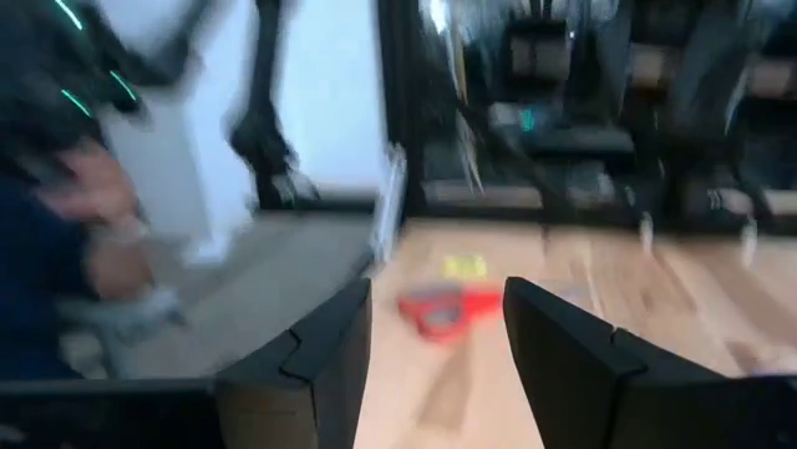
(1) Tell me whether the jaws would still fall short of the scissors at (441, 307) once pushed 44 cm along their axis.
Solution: no
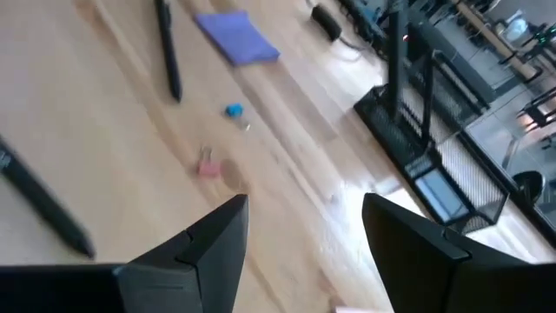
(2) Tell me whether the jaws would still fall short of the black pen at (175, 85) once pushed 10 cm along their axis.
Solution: yes
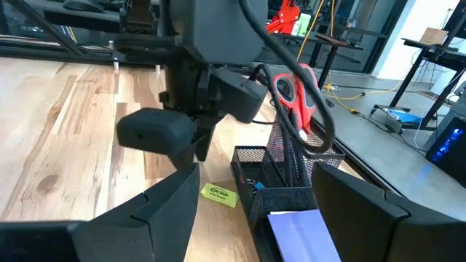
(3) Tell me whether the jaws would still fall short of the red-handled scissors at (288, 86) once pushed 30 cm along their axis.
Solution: no
